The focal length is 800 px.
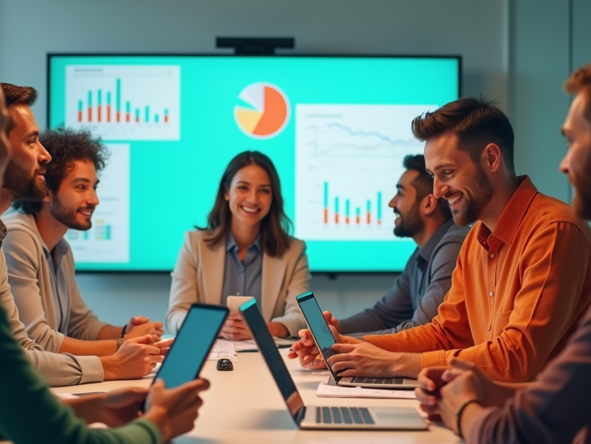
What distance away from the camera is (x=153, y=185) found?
487 centimetres

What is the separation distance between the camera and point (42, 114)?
16.0ft

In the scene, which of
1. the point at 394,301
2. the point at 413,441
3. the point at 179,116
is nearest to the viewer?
the point at 413,441

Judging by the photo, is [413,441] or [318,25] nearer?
[413,441]

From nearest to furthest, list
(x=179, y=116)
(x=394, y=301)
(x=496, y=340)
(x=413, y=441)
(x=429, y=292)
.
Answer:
(x=413, y=441) < (x=496, y=340) < (x=429, y=292) < (x=394, y=301) < (x=179, y=116)

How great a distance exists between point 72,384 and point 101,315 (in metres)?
2.73

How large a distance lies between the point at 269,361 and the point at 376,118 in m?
3.34

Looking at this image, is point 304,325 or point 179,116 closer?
point 304,325

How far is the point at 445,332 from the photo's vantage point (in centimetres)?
270

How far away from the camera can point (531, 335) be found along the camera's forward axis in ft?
6.96

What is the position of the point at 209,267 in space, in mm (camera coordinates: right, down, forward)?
(-417, 220, 3885)

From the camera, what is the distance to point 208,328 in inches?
61.1

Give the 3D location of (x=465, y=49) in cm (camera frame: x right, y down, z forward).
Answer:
(105, -106, 500)

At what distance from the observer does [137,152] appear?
4.87 m

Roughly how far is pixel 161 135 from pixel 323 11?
1.24 m

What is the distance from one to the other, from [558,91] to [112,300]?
301 centimetres

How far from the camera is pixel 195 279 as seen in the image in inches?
153

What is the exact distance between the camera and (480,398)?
1637mm

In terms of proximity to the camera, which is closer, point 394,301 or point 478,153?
point 478,153

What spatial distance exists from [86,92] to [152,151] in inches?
20.7

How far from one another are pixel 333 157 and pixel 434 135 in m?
2.32

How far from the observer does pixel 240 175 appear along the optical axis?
4.04 m

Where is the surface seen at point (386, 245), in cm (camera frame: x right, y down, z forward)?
(55, 14, 492)
